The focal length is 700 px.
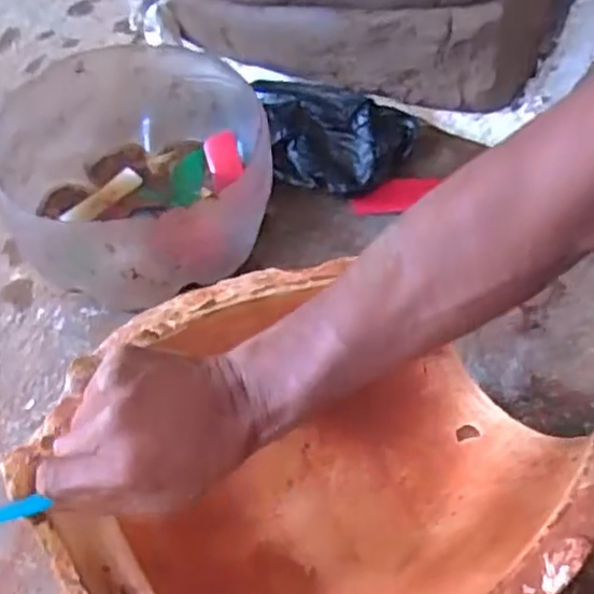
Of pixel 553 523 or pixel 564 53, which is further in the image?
pixel 564 53

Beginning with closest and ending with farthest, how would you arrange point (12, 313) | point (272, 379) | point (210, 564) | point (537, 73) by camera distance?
1. point (272, 379)
2. point (210, 564)
3. point (12, 313)
4. point (537, 73)

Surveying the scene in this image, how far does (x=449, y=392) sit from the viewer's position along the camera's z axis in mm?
560

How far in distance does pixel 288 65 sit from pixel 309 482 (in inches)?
20.52

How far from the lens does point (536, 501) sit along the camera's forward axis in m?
0.447

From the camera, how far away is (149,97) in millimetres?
745

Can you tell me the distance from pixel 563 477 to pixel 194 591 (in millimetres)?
254

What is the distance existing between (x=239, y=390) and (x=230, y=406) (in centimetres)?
1.2

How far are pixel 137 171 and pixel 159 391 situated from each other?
418mm

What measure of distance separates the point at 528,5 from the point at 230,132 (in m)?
0.350

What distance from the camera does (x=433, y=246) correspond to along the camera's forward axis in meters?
0.382

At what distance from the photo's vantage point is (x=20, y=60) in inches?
36.31

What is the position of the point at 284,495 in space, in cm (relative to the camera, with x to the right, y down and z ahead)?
(-1.0, 15.9, 53.9)

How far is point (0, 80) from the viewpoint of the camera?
881mm

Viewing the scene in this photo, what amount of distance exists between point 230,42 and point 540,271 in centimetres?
60.7

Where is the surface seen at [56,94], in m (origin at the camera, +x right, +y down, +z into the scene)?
(-0.234, -0.189, 0.708)

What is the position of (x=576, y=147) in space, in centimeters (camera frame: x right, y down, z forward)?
(13.0, -6.6, 36.0)

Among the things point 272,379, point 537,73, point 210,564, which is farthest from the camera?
point 537,73

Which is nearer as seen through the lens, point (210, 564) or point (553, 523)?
point (553, 523)

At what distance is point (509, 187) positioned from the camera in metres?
0.369

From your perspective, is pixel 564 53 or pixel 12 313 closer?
pixel 12 313

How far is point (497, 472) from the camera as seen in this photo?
1.632ft

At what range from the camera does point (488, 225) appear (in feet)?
1.212
